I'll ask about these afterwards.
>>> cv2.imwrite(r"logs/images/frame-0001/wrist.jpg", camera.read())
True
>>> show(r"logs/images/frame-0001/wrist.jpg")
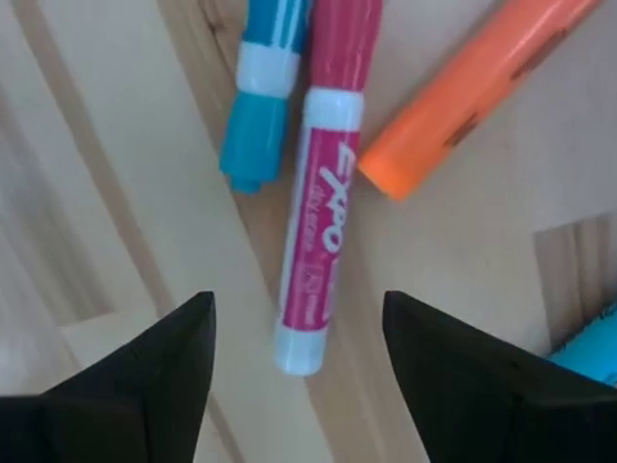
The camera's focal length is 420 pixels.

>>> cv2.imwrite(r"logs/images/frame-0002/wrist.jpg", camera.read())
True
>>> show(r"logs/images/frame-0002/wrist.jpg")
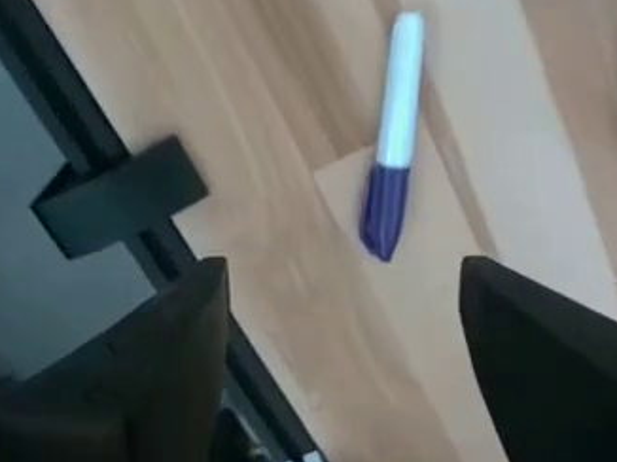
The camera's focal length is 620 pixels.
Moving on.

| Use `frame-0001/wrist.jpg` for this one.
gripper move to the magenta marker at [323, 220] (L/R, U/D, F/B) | right: 8 millimetres, up: 17 millimetres, forward: 18 millimetres |
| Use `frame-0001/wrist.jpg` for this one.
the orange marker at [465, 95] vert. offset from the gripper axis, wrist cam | up: 51 millimetres |
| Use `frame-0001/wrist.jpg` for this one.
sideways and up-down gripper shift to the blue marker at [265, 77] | left: 9 millimetres, up: 55 millimetres |
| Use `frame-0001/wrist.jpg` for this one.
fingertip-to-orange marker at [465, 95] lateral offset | right: 42 millimetres |
